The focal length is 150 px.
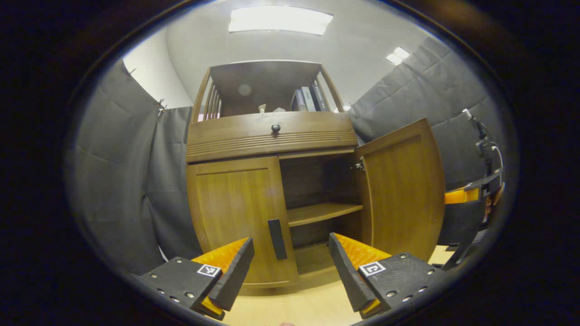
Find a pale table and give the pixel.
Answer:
(290, 308)

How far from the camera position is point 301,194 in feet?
2.517

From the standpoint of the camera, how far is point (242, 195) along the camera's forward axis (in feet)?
1.227

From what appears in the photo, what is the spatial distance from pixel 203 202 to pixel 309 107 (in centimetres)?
66.0

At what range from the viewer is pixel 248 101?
0.917 meters

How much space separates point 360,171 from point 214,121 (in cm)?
54.9

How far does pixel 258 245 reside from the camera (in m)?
0.357

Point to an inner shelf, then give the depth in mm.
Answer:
[324,212], 492 mm

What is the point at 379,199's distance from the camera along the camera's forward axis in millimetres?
396

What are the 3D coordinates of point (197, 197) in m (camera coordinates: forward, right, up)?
(0.347, -0.263, -0.106)

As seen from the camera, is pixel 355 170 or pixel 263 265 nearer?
pixel 263 265

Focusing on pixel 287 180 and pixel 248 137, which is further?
pixel 287 180

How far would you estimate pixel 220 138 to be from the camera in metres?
0.405

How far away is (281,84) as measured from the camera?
819mm

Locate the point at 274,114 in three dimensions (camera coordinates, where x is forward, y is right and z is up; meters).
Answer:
(0.455, -0.050, 0.191)

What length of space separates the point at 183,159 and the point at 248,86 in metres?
0.792

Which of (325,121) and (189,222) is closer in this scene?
(325,121)

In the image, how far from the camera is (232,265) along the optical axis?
8.4 centimetres

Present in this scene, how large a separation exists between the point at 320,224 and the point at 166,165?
122.1 cm
